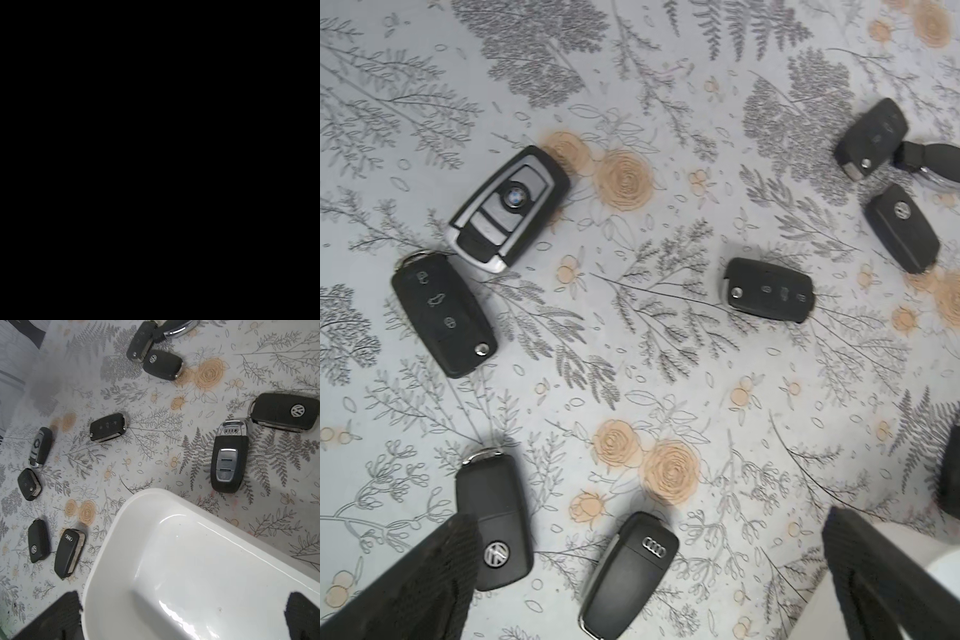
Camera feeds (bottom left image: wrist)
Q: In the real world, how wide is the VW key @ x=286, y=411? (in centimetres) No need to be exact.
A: I'd estimate 4 centimetres.
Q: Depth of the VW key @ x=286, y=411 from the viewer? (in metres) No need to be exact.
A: Maybe 0.22 metres.
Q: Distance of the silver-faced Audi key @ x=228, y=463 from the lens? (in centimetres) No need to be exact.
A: Somewhere near 24 centimetres.
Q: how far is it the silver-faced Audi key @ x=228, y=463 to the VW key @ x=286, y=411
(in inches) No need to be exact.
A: Roughly 3 inches in a straight line.
